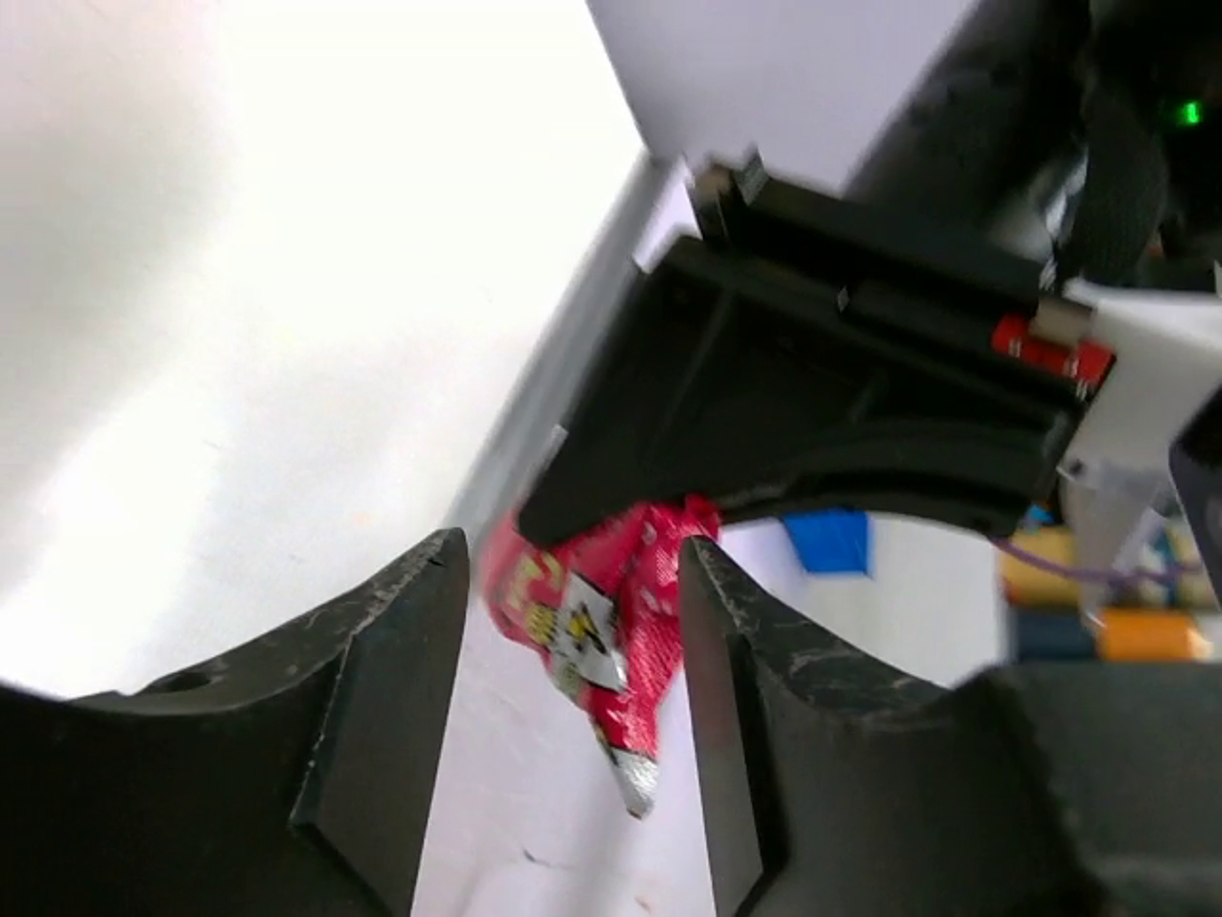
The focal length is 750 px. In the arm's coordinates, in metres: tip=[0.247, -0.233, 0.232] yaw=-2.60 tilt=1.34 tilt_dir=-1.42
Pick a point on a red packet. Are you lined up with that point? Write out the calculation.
Red packet: pixel (592, 602)
Spot straight below the gripper: (56, 585)
Gap right in the picture ≈ 0.025 m
Gap up in the picture ≈ -0.009 m
Picture right, in the arm's axes = (cos(yaw), sin(yaw)) = (cos(-2.60), sin(-2.60)) = (-0.857, -0.516)
Picture up, in the arm's axes = (-sin(yaw), cos(yaw)) = (0.516, -0.857)
Move = gap right * picture right + gap up * picture up = 0.025 * (-0.857, -0.516) + (-0.009) * (0.516, -0.857) = (-0.026, -0.005) m
New position = tip + move = (0.247, -0.233) + (-0.026, -0.005) = (0.221, -0.238) m
Distance to move = sqrt((-0.026)^2 + (-0.005)^2) = 0.026 m
Lined up (within 0.02 m)? 0.026 >= 0.02, so no
